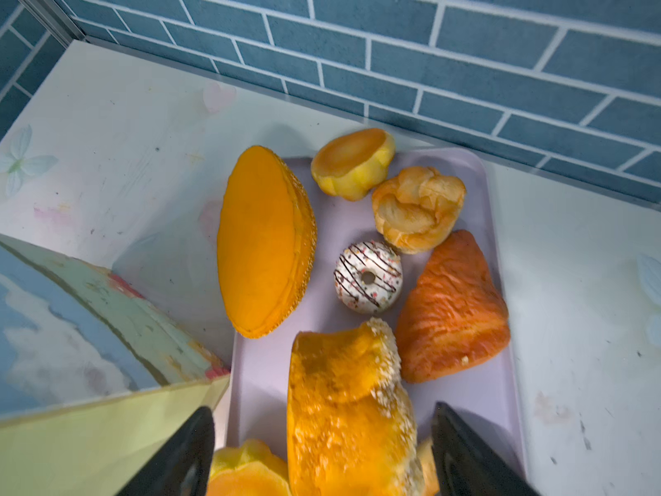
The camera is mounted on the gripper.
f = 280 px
For a two-finger grasp, how wide is the brown pastry at x=452, y=327?

around 90 mm

What's the camera depth reading for the brown pastry at x=452, y=327?

around 241 mm

What distance separates the doughnut at x=369, y=264 from the camera?

around 278 mm

